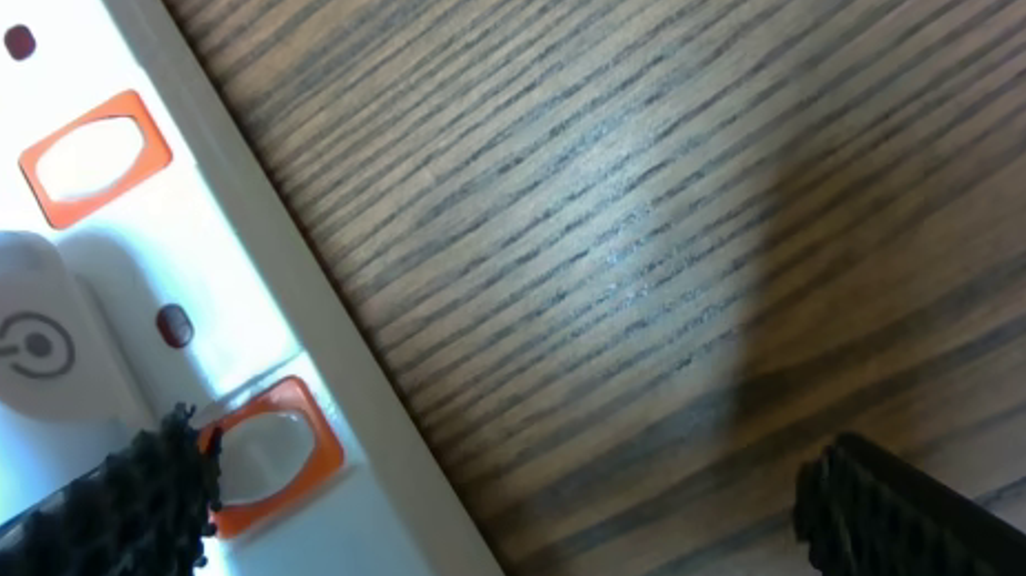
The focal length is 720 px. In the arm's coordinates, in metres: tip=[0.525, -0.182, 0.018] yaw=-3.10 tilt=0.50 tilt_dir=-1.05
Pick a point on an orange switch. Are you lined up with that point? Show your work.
Orange switch: at (269, 450)
Going straight down, the gripper lands at: (565, 414)
Offset right in the picture ≈ -0.040 m
Offset up in the picture ≈ -0.001 m
Picture right, in the arm's axes = (cos(yaw), sin(yaw)) = (cos(-3.10), sin(-3.10)) = (-0.999, -0.042)
Picture up, in the arm's axes = (-sin(yaw), cos(yaw)) = (0.042, -0.999)
Move = offset right · picture right + offset up · picture up = -0.040 · (-0.999, -0.042) + (-0.001) · (0.042, -0.999) = (0.040, 0.003) m
New position = tip + move = (0.525, -0.182) + (0.040, 0.003) = (0.565, -0.179) m
Length of the move = √(0.040² + 0.003²) = 0.040 m
Lined up (within 0.02 m)? 0.040 ≥ 0.02, so no
